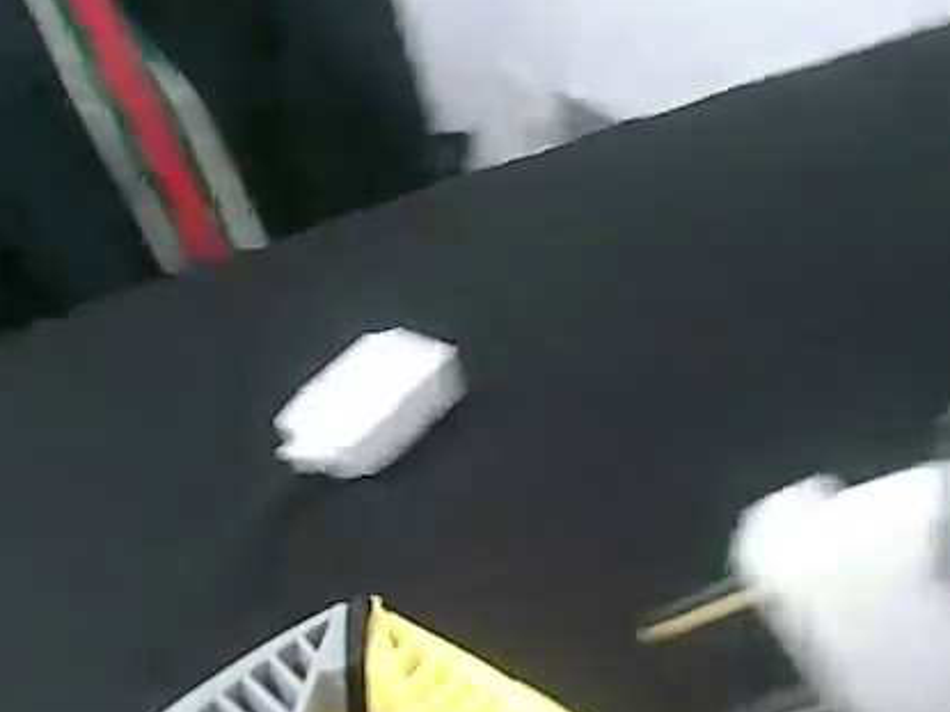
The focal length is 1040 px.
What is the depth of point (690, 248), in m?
0.38
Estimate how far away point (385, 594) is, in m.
0.28
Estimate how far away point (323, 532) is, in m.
0.30
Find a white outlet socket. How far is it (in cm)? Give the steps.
Position in the image: (371, 404)
Edge pixels: (298, 471), (438, 340)
Size in the image = √((438 − 298)² + (471 − 340)²) = 192 px
Actual size ≈ 6.1 cm
Depth = focal length × actual size / size in the image = 1040 × 6.1 / 192 = 33.0 cm
